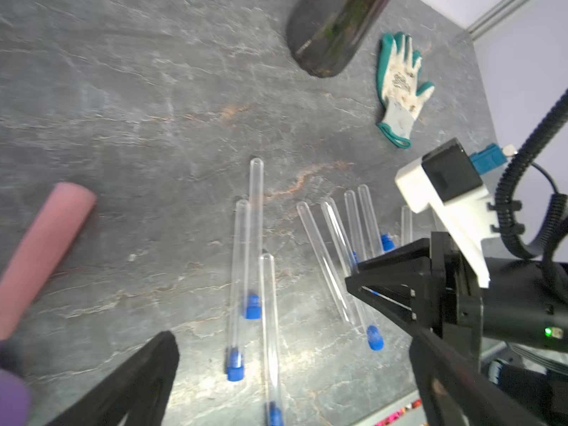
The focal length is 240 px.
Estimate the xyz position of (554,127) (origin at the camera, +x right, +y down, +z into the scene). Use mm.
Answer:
(143, -42, 123)

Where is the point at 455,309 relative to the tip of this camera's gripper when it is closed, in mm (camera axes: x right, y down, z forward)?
(110, 9, 58)

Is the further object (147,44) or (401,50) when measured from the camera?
(401,50)

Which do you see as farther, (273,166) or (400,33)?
(400,33)

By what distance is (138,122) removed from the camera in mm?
230

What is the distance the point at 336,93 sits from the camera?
1.173 feet

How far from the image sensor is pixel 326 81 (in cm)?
35.2

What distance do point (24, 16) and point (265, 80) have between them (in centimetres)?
22.0

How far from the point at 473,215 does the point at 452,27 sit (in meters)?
0.69

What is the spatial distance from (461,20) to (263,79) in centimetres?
68.7

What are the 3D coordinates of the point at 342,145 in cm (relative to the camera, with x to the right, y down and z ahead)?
(8.6, -9.2, 34.4)

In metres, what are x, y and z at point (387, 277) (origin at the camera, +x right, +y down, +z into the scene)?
(0.083, 0.048, 0.189)

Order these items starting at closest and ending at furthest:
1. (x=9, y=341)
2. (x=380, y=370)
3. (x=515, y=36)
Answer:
(x=9, y=341) → (x=380, y=370) → (x=515, y=36)

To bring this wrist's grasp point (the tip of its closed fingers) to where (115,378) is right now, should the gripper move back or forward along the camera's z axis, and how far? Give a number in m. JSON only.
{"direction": "back", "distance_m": 0.025}

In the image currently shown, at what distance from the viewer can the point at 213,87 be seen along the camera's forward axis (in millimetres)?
270

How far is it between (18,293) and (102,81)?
0.17 metres

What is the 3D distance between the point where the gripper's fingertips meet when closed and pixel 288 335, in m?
0.18

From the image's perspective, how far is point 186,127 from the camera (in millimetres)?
249

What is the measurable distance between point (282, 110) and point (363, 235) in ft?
0.63

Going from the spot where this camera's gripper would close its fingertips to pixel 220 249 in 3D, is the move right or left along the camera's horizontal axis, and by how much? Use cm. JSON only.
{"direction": "left", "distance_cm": 6.5}

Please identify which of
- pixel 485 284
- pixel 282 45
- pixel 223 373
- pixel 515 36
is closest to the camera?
pixel 485 284

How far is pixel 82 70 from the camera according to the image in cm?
21.7

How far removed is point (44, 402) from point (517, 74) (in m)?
0.96

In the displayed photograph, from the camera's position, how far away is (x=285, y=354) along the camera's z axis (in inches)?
9.96

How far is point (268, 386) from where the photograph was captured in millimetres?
240

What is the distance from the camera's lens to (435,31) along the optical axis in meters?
0.54

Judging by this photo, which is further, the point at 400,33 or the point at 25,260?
the point at 400,33
